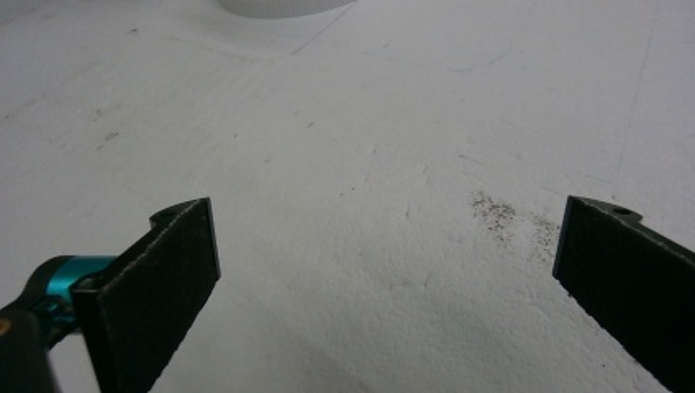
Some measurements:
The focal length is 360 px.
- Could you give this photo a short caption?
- Open gripper over a scuffed white surface
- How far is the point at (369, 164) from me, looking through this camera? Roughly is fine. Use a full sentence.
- The image puts the point at (369, 164) at a depth of 18 centimeters.
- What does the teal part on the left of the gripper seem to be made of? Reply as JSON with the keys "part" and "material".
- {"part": "teal part on the left of the gripper", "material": "shiny metal, by the look of it"}
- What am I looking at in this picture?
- Two black gripper jaws, the left one with a teal part beside it, are held open over a marked whitish surface, with the bottom of a pale, rounded object visible at the top.
